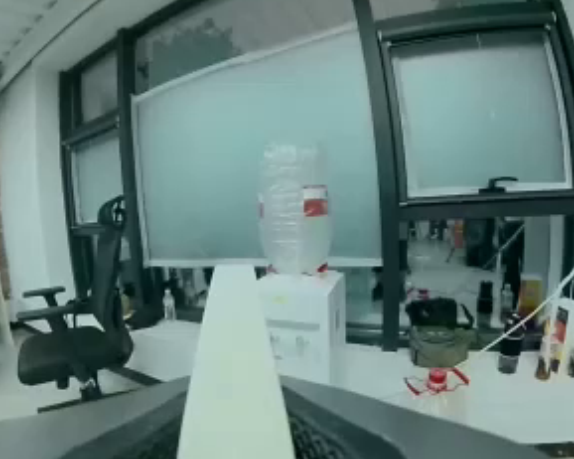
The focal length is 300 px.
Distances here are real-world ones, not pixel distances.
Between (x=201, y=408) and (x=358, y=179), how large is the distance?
1.490m

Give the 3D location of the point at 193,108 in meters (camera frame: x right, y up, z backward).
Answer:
(-0.584, 0.784, -1.776)

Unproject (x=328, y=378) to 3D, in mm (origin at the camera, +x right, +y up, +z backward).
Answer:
(150, -501, -963)

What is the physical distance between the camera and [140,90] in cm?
195.2

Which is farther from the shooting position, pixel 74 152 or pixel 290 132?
pixel 74 152

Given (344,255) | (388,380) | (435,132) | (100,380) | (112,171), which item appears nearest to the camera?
(388,380)

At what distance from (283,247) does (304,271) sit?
113 millimetres

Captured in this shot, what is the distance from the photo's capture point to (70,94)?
225.2cm

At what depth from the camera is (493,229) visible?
1.406 meters

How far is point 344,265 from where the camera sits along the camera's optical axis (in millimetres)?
1557

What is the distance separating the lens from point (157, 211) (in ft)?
6.501

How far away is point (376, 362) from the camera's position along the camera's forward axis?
52.51 inches

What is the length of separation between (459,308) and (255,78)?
1.709 meters

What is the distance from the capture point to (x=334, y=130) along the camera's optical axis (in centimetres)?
149.0

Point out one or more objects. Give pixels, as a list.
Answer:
- white handle strip (239,370)

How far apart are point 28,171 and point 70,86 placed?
92.2 centimetres

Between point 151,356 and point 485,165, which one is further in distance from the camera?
point 151,356

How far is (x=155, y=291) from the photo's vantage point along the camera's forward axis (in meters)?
2.068
